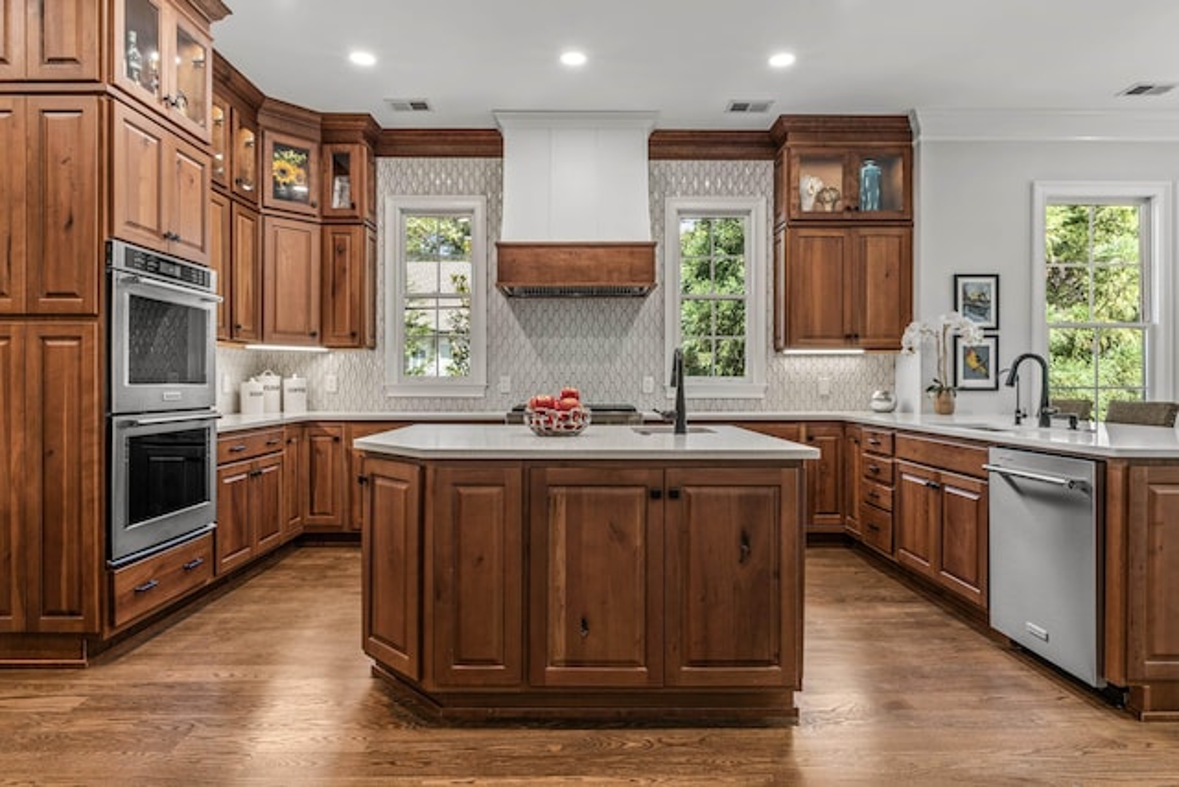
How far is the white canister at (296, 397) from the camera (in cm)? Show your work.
Edges: (295, 374), (295, 415)
Real size ≈ 30.1 cm
Size in pixels = 415 - 374 = 41 px
Focal length ≈ 730 px
Depth = focal length × real size / size in pixels = 730 × 30.1 / 41 = 535.9 cm
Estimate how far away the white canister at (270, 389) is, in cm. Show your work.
Edges: (267, 369), (276, 413)
Real size ≈ 32.3 cm
Size in pixels = √((276 - 267)² + (413 - 369)²) = 45 px
Depth = focal length × real size / size in pixels = 730 × 32.3 / 45 = 524.0 cm
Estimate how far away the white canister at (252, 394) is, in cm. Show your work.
Edges: (252, 378), (252, 415)
Real size ≈ 25.8 cm
Size in pixels = 415 - 378 = 37 px
Depth = focal length × real size / size in pixels = 730 × 25.8 / 37 = 509.0 cm
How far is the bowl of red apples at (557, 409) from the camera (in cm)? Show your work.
Edges: (524, 413), (589, 413)
Real size ≈ 24.2 cm
Size in pixels = 589 - 524 = 65 px
Depth = focal length × real size / size in pixels = 730 × 24.2 / 65 = 271.8 cm
